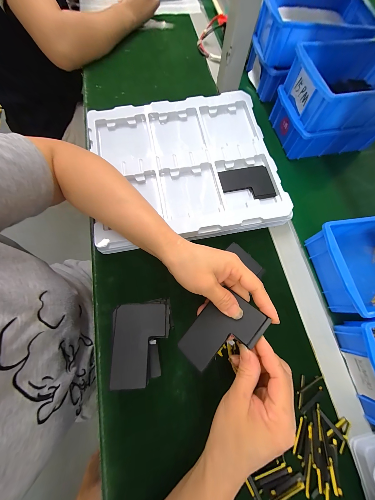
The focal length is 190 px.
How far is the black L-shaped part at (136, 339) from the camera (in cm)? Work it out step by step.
Opposite edges: (142, 303), (137, 389)
True span ≈ 10.1 cm
Span in the image = √((142 - 137)² + (389 - 303)²) = 86 px
Distance from the camera = focal length · true span / span in the image = 190 · 10.1 / 86 = 22.3 cm
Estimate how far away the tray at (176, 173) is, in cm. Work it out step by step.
Opposite edges: (91, 150), (260, 128)
True span ≈ 31.0 cm
Span in the image = √((260 - 91)² + (150 - 128)²) = 170 px
Distance from the camera = focal length · true span / span in the image = 190 · 31.0 / 170 = 34.6 cm
